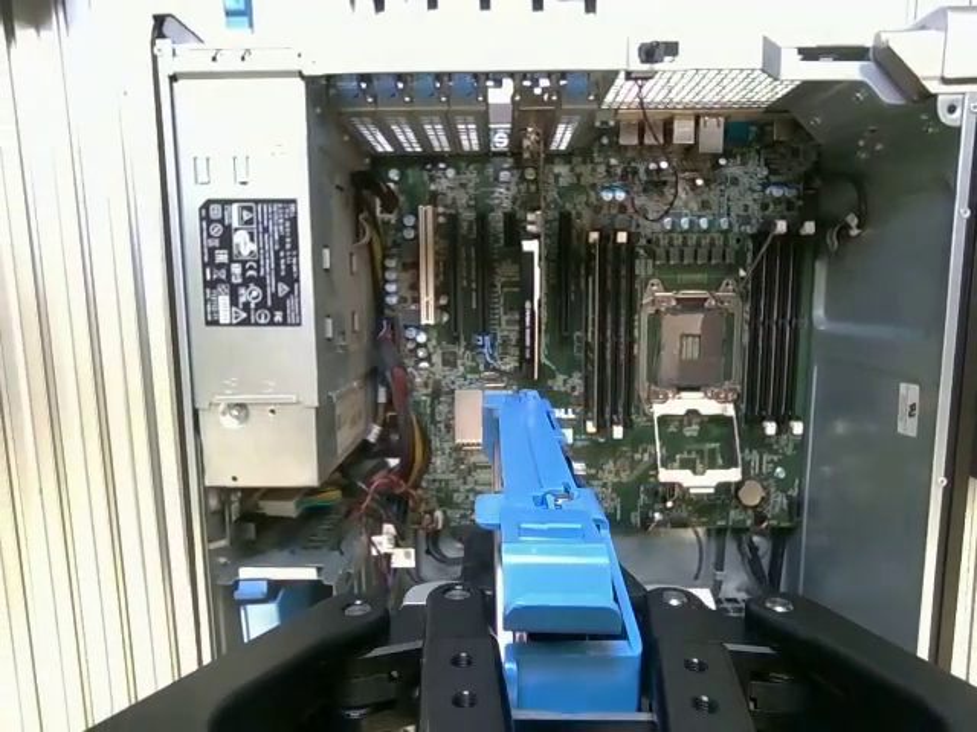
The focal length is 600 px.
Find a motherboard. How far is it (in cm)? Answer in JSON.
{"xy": [615, 278], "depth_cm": 44.1}
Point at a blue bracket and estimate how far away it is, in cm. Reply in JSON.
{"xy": [565, 590], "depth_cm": 9.8}
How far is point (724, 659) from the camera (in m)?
0.084
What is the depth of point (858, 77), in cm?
30.0
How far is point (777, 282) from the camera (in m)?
0.444
